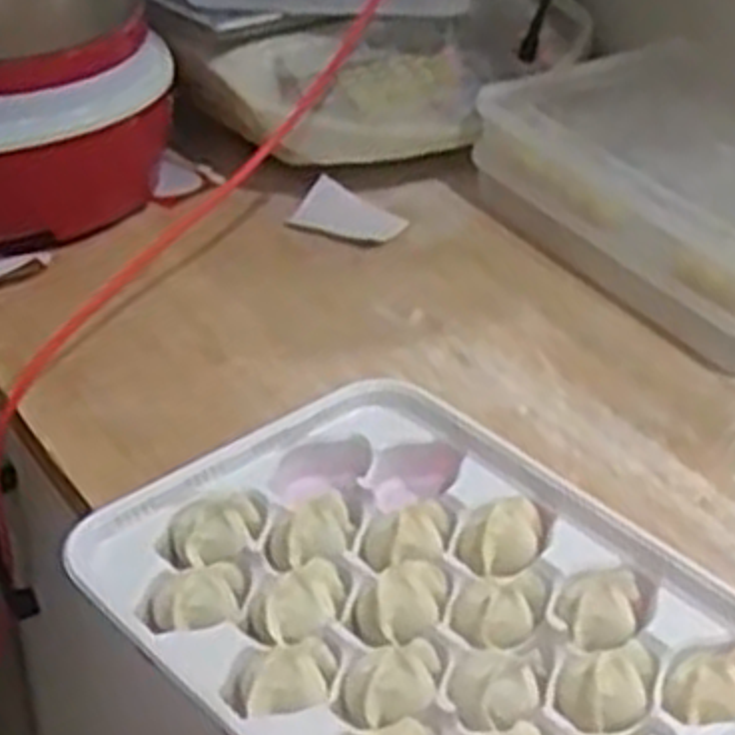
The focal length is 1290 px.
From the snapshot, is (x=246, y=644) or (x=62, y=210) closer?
(x=246, y=644)

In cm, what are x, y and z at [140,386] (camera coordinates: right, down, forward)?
(-13.3, 1.1, 75.7)

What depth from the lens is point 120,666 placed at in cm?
119.3

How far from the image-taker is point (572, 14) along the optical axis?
1065mm

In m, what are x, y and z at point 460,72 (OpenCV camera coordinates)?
(0.068, -0.215, 0.961)

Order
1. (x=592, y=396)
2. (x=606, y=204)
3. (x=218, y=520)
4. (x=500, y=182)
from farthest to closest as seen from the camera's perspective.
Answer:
(x=500, y=182), (x=606, y=204), (x=592, y=396), (x=218, y=520)

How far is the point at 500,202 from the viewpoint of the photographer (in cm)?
94.1

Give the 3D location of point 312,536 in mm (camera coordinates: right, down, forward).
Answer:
(-26, 81, 614)

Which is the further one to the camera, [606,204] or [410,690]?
[606,204]

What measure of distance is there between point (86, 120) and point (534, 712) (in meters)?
0.488

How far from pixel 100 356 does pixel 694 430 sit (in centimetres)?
35.1

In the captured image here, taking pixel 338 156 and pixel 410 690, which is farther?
pixel 338 156

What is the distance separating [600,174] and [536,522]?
31.0cm

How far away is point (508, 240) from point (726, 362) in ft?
0.660

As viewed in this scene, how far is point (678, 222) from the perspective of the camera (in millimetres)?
800

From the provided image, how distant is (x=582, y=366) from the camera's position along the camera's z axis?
0.782 m

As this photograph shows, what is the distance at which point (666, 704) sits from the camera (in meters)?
0.544

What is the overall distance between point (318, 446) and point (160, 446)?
10.9 centimetres

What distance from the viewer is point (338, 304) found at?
2.755ft

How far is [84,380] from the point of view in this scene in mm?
753

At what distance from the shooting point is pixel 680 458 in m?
0.712

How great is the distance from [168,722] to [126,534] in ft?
2.158

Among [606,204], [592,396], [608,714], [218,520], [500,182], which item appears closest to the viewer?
[608,714]
